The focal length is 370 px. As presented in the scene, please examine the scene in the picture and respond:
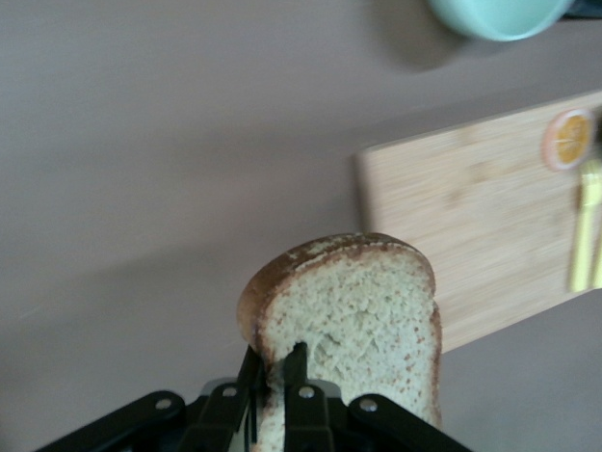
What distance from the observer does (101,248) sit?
0.908 ft

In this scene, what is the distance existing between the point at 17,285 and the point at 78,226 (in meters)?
0.06

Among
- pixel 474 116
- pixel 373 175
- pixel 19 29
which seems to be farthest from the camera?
pixel 474 116

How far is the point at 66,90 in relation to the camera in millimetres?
241

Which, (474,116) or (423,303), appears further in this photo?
(474,116)

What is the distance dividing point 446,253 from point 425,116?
0.436ft

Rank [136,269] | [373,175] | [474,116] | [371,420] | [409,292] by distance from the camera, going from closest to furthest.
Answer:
[371,420] → [409,292] → [136,269] → [373,175] → [474,116]

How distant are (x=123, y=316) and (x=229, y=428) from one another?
0.24m

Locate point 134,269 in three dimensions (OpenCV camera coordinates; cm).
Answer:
(-12.9, 3.4, 28.8)

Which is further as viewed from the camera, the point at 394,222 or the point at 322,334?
the point at 394,222

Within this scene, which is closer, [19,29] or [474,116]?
[19,29]

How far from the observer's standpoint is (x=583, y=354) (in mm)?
507

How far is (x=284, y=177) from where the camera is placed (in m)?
0.30

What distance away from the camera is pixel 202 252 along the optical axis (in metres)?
0.30

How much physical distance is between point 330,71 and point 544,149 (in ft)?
0.75

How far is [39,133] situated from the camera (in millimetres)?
244

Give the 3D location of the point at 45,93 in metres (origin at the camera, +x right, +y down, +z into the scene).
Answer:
(-0.163, -0.085, 0.238)

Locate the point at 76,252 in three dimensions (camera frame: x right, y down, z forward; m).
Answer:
(-0.164, 0.019, 0.272)

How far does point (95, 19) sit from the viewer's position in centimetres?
23.5

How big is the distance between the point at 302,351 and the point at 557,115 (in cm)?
35.3

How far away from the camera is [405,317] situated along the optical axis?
181mm

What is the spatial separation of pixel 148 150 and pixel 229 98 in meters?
0.07

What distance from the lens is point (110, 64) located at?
9.62 inches
